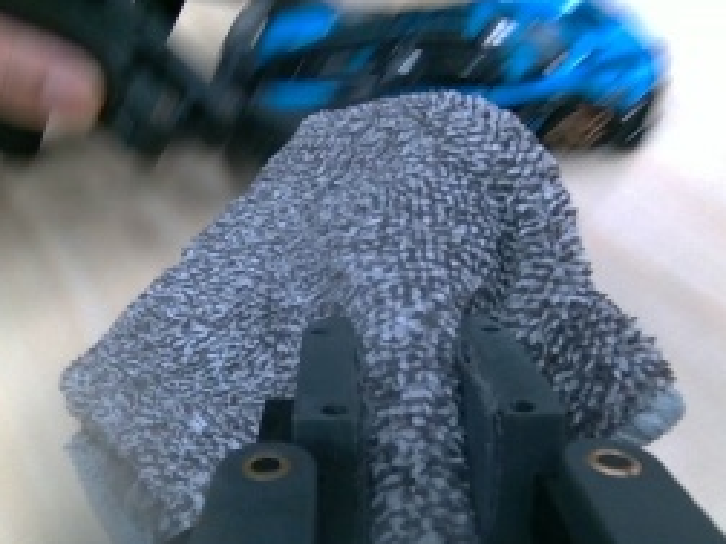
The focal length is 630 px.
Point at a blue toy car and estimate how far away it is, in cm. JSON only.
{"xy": [537, 47], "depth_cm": 20.0}
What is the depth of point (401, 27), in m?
0.209
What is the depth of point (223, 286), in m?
0.149
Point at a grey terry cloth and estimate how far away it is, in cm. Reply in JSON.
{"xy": [399, 225], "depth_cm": 12.3}
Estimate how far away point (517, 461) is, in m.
0.074
